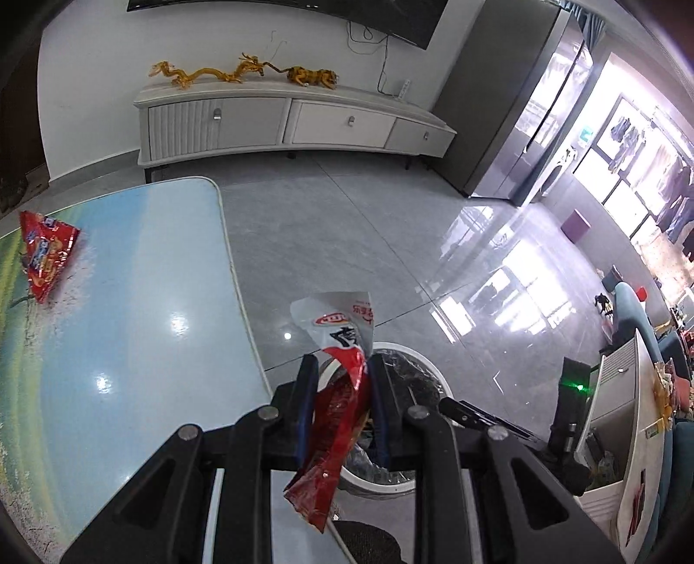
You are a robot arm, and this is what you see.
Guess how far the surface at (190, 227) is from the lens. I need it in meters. It's roughly 0.214 m from the lens.
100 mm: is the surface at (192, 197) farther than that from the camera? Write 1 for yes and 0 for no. 1
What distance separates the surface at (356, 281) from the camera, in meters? It's about 0.880 m away.
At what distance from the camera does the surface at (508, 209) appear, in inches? It's roughly 76.6 in from the lens.
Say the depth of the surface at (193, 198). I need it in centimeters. Somewhere near 23.6 cm.
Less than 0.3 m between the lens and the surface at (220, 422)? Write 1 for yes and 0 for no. 1
